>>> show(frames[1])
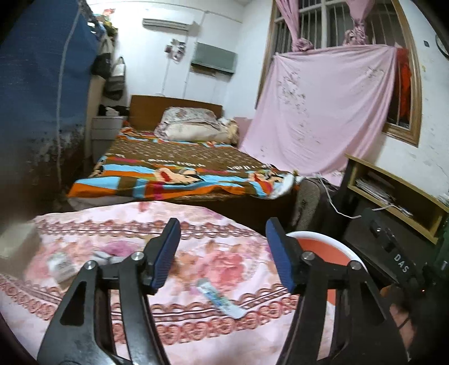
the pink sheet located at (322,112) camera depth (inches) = 44.4
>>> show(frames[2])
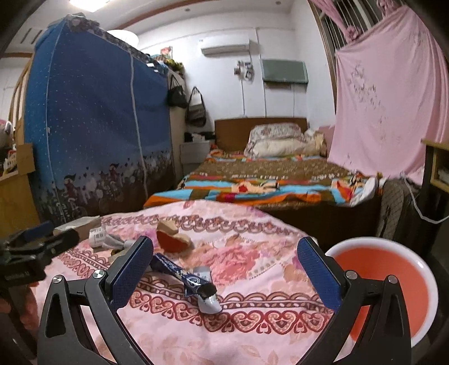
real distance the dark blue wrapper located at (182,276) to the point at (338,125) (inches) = 76.1
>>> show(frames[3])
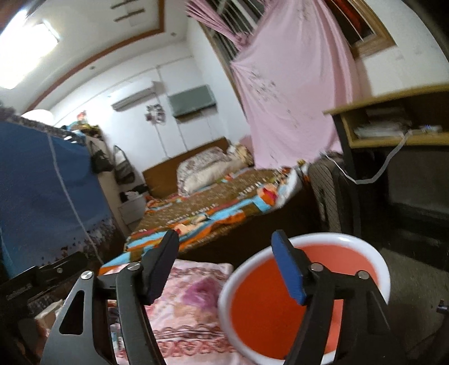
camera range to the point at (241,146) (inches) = 91.0
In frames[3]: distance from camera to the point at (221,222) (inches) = 29.5
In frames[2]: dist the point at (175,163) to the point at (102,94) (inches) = 53.6
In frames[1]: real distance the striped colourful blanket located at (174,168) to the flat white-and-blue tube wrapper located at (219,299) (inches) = 35.7
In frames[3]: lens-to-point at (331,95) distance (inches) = 29.2
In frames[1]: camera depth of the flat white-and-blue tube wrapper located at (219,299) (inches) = 7.3
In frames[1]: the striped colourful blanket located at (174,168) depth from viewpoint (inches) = 40.1
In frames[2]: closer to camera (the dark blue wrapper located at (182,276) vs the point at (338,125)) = dark blue wrapper located at (182,276)
